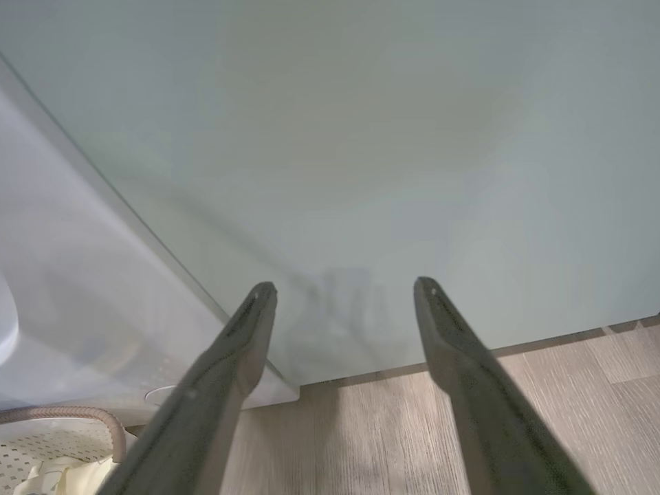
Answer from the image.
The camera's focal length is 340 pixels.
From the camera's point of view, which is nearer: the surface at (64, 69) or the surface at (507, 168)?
The surface at (64, 69).
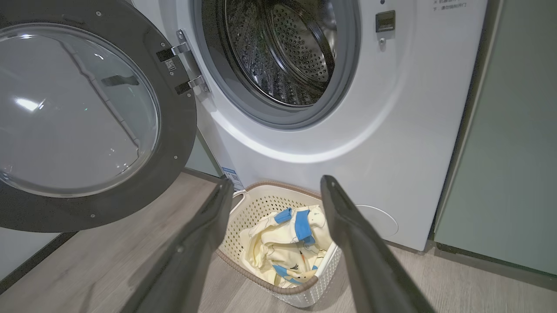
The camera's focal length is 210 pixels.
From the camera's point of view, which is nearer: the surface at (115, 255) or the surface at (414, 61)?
The surface at (414, 61).
